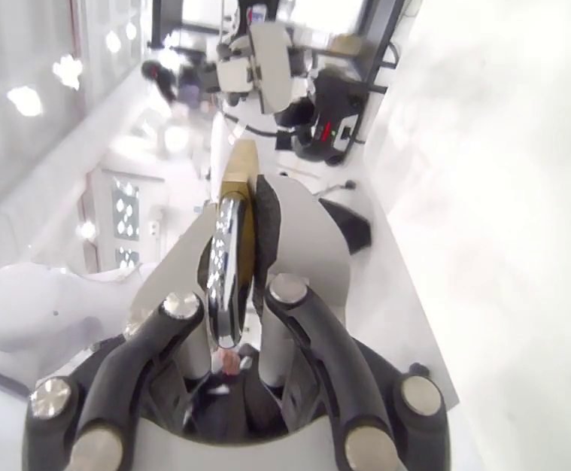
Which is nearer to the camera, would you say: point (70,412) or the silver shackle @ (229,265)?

Point (70,412) is closer.

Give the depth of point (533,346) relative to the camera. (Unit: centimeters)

That's 22.1 centimeters.

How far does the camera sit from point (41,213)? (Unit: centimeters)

Approximately 417.3 centimeters.

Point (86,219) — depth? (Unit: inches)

Point (86,219) sits about 199.6 inches away.

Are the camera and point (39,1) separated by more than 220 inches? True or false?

False.

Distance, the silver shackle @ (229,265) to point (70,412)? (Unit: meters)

Somewhere around 0.046 meters.

